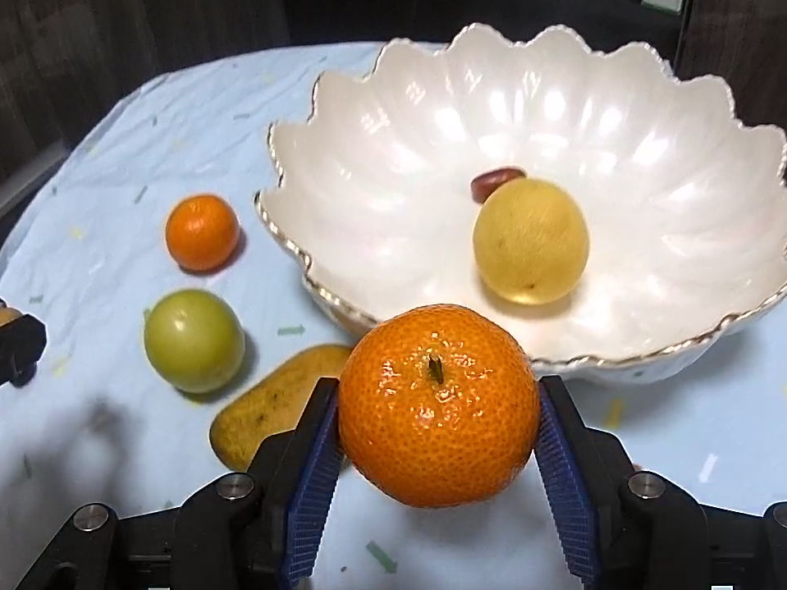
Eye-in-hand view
If the dimpled orange mandarin seen at (437,389) and the yellow fruit seen at (528,237) swapped places, would the dimpled orange mandarin seen at (437,389) look smaller to the camera afterward? yes
If you spun the picture half a turn, which of the yellow fruit seen at (528,237) or the dimpled orange mandarin seen at (437,389) would sit lower in the frame? the yellow fruit
